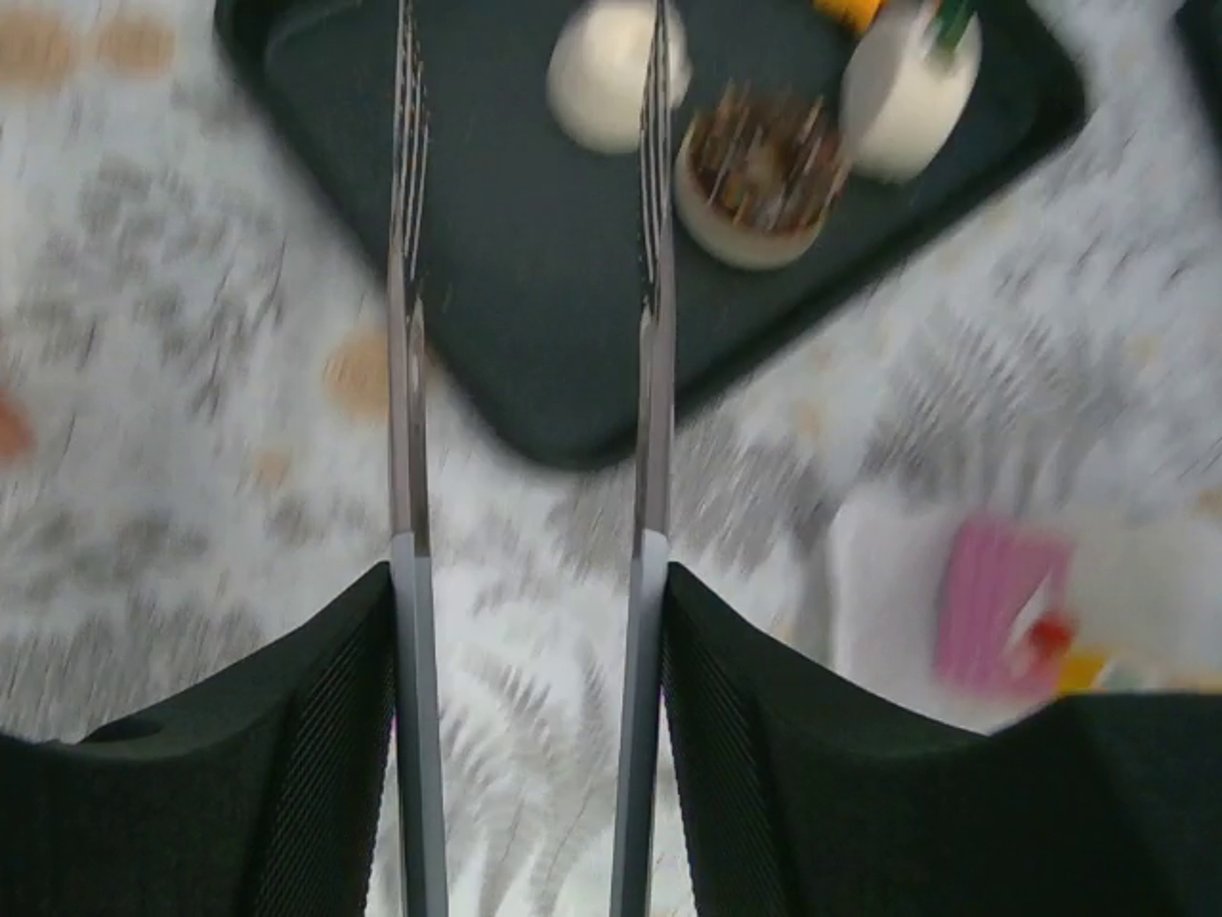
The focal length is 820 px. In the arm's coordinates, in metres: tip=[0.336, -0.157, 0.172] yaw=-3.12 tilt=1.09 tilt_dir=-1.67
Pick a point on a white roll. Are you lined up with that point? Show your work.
White roll: pixel (904, 90)
Going straight down, the gripper lands at: (442, 604)
Offset right in the image: about 0.181 m
Offset up in the image: about 0.209 m
Image right, in the arm's axes = (cos(yaw), sin(yaw)) = (cos(-3.12), sin(-3.12)) = (-1.000, -0.022)
Image up, in the arm's axes = (-sin(yaw), cos(yaw)) = (0.022, -1.000)
Move = offset right * image right + offset up * image up = 0.181 * (-1.000, -0.022) + 0.209 * (0.022, -1.000) = (-0.176, -0.213) m
Target = tip + move = (0.336, -0.157) + (-0.176, -0.213) = (0.160, -0.370) m
Length of the move = sqrt((-0.176)^2 + (-0.213)^2) = 0.276 m
Lined up (within 0.02 m)? 0.276 >= 0.02, so no
